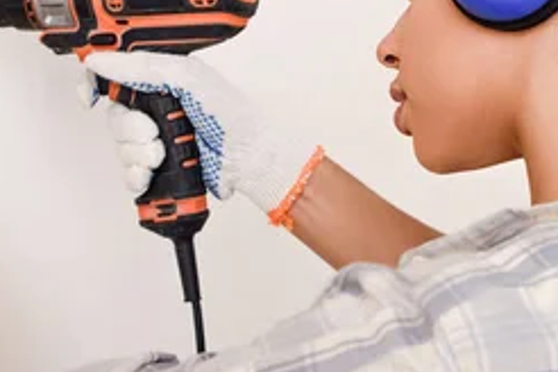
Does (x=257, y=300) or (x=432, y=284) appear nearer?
(x=432, y=284)

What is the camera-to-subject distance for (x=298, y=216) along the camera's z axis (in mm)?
1204

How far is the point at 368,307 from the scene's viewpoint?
761 mm

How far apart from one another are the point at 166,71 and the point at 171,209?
0.44 feet

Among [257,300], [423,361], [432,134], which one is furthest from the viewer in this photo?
[257,300]

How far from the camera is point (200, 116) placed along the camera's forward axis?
3.65ft

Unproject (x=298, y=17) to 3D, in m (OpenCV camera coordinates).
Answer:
(0.02, -0.22, 1.48)

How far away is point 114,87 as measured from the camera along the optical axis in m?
1.09

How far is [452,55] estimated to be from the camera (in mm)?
878

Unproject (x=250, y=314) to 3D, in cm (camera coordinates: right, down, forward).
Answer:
(-4, 16, 150)

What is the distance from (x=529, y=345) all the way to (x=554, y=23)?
239mm

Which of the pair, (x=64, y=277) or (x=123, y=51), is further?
(x=64, y=277)

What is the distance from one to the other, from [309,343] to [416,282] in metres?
0.08

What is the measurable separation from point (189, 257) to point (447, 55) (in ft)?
1.22

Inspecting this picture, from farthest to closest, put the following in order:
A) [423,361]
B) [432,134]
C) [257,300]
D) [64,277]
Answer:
[257,300] → [64,277] → [432,134] → [423,361]

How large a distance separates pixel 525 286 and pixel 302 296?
0.82 m

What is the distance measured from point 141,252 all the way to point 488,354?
0.70m

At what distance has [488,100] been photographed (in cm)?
87

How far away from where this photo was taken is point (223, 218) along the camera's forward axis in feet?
4.76

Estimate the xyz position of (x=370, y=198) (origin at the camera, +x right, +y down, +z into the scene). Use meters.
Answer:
(0.10, 0.01, 1.22)

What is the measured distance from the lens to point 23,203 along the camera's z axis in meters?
1.21

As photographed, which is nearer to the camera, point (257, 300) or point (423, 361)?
point (423, 361)

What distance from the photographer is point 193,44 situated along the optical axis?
1.07 m
